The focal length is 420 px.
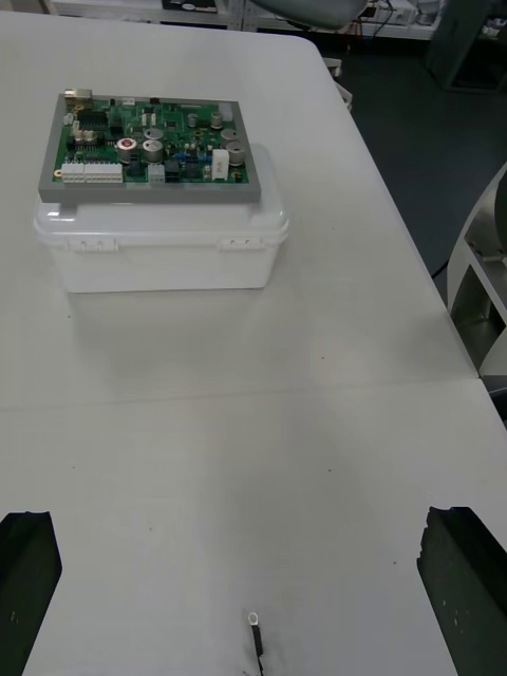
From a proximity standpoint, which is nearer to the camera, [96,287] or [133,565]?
[133,565]

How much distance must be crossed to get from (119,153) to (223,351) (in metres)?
0.22

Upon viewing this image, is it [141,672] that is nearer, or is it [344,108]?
[141,672]

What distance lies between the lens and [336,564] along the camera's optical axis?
356 millimetres

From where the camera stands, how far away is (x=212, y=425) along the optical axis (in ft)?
1.36

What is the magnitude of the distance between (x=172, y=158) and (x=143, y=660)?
0.42m

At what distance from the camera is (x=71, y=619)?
0.31 meters

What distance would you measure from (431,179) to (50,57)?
1.80m

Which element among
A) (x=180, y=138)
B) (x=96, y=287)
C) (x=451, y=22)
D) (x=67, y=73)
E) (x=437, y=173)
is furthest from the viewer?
(x=451, y=22)

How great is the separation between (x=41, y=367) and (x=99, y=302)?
99mm

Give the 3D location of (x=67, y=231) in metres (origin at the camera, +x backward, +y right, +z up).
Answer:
(-0.388, -0.172, 0.099)

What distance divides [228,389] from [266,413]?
47mm

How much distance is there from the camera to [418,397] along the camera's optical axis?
1.516 feet

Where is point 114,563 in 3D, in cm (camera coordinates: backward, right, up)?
(-33.7, -11.1, -18.7)

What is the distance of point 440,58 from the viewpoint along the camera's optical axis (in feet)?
8.65

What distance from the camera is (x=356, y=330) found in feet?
1.66

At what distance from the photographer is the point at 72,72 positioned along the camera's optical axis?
0.77m

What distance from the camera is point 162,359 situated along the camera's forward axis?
1.474ft

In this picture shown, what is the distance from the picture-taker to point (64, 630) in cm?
30.8

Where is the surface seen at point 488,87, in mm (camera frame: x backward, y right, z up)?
(-2684, 1563, 1637)

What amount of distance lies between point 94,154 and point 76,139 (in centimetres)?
2.6

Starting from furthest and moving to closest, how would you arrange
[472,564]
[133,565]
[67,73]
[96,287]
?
[67,73]
[96,287]
[133,565]
[472,564]

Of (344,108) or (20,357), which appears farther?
(344,108)
